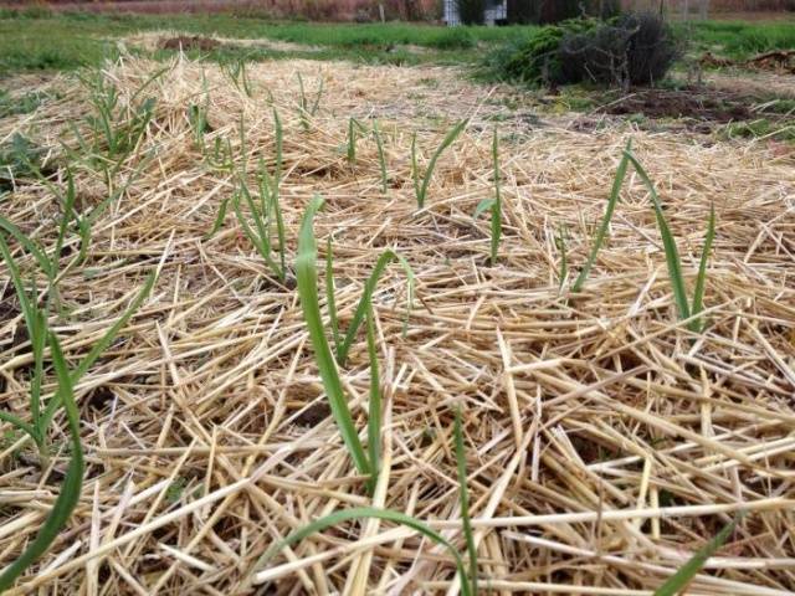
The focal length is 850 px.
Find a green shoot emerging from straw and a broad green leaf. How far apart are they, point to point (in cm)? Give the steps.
Green shoot emerging from straw: pixel (326, 352), depth: about 51.9 cm
Broad green leaf: pixel (321, 340), depth: about 51.9 cm
Offset in the image plane: about 0.7 cm
Depth offset = 51.9 - 51.9 = 0.0 cm
Distance = sqrt(offset in the image plane^2 + depth offset^2) = sqrt(0.7^2 + 0.0^2) = 0.7 cm
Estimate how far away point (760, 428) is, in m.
0.54
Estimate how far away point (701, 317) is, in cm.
58.5
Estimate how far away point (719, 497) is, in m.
0.52
